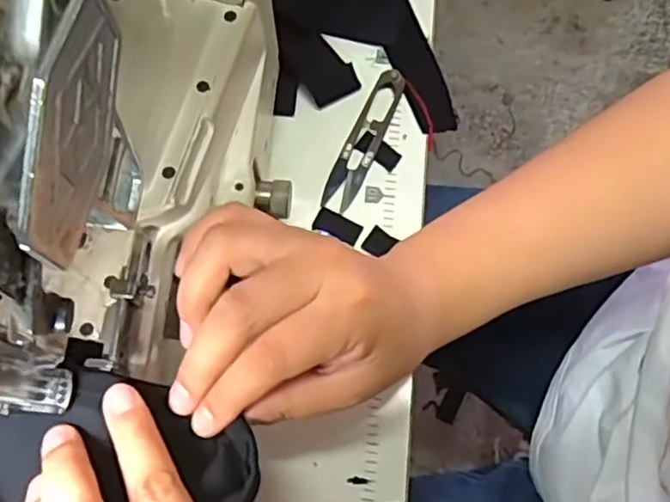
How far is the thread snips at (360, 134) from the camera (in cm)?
43.2
